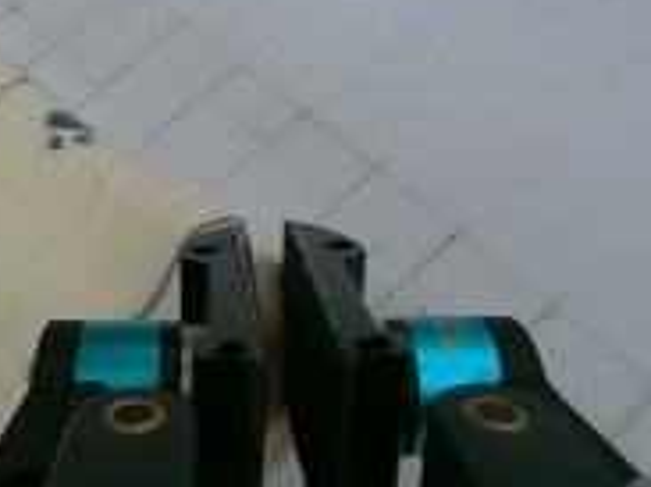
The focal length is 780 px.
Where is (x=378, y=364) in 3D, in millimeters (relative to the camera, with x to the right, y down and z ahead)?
(5, 12, 76)

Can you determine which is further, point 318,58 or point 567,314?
point 318,58

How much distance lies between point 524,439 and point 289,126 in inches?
3.86

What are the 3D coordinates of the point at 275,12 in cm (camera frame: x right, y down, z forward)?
(-1.1, -5.0, 16.9)

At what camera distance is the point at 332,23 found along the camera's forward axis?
0.17 metres

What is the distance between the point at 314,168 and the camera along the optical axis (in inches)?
5.86

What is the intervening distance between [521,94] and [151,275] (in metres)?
0.08

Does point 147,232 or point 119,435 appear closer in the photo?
point 119,435

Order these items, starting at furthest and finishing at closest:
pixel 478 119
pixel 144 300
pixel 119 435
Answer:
pixel 478 119, pixel 144 300, pixel 119 435

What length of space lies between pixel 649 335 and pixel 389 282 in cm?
4.0

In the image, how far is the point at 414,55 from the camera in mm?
160

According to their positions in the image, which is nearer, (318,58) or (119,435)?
(119,435)

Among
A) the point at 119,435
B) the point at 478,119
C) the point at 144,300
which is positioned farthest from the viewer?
the point at 478,119

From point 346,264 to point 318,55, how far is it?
78 mm

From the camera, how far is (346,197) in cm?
14.5

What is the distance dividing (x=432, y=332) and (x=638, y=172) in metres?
0.08

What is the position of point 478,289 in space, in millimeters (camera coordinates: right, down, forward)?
(25, 8, 135)

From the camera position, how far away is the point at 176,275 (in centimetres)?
13.3

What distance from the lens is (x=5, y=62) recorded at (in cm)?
17.0

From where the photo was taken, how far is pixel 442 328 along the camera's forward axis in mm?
84

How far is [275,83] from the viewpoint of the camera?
16.0 cm

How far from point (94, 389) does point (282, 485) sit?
3.8 centimetres

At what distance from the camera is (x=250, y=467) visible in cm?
7.6
